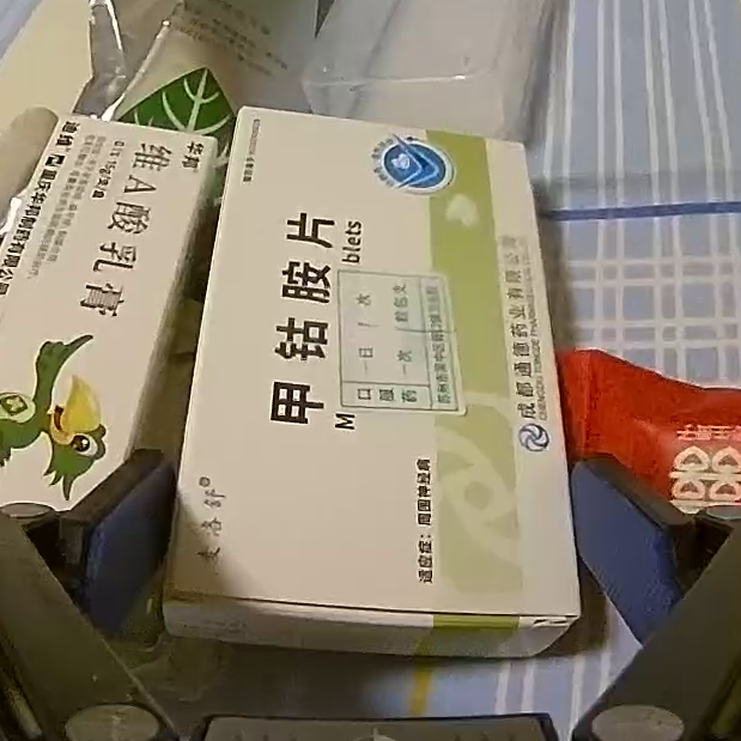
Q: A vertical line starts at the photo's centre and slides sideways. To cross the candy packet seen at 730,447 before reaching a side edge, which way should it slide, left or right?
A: right
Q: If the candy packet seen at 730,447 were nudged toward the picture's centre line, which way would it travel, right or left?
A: left
